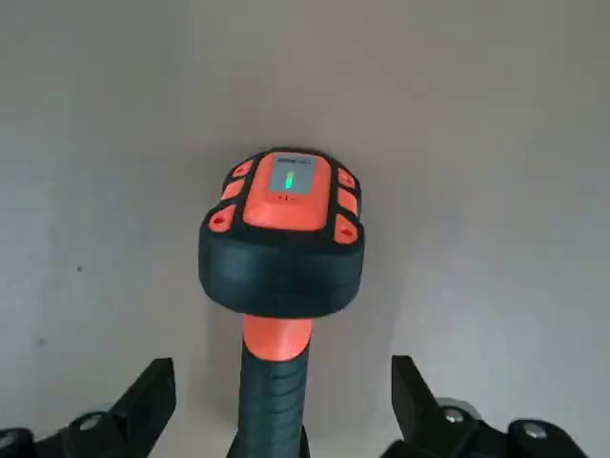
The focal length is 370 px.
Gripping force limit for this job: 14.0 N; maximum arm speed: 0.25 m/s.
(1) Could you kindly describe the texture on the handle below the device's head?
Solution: Ridged horizontal grooves
(2) Pixel (500, 258) vs the barcode scanner seen at (287, 239): is the first one nearer the camera? Answer yes or no.
Solution: no
(3) Give me the range from the camera to pixel (563, 140). [centimeters] A rough figure will do.
Solution: 21 cm
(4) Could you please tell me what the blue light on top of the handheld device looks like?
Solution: The light is green, not blue.
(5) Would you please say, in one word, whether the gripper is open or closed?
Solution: Open
(6) Report the depth value at pixel (338, 29). [centimeters] A rough figure will do.
Solution: 20 cm
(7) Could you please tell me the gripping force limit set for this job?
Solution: The gripping force limit is 14.0 N.
